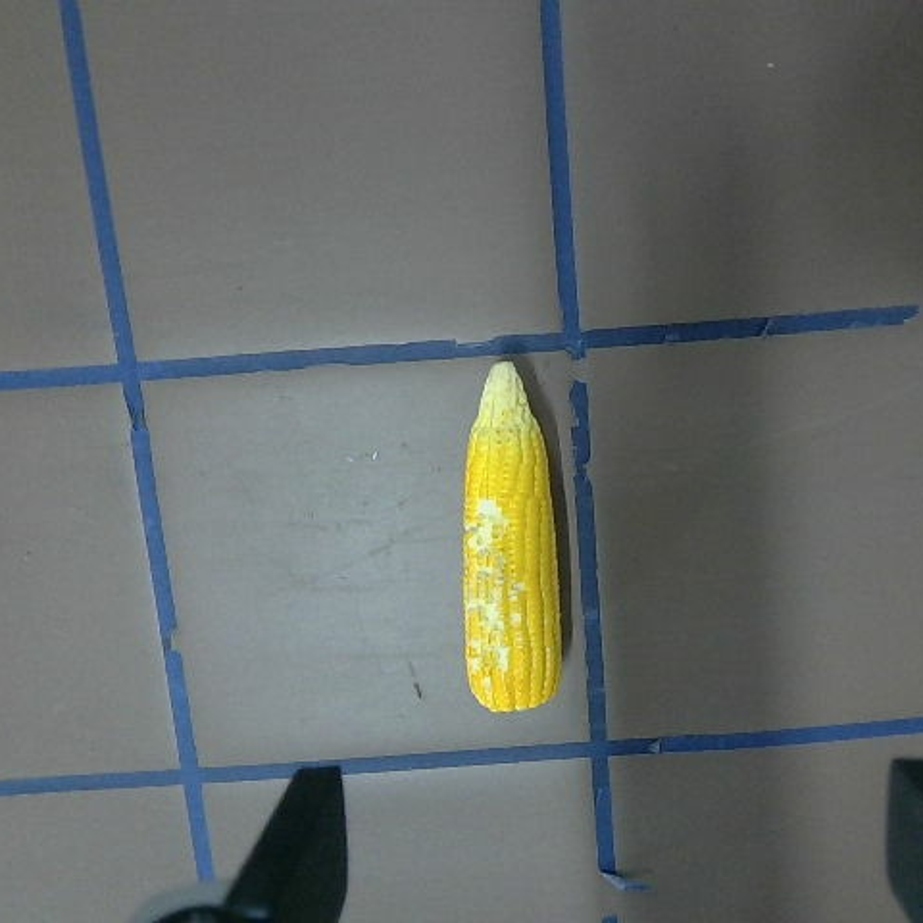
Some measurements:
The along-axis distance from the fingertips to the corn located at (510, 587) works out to 0.302m.
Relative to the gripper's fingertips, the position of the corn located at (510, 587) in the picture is higher.
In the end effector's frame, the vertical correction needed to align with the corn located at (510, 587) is 0.039m down.
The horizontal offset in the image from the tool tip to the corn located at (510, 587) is 0.028m to the left.
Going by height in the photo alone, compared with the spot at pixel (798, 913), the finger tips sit higher.
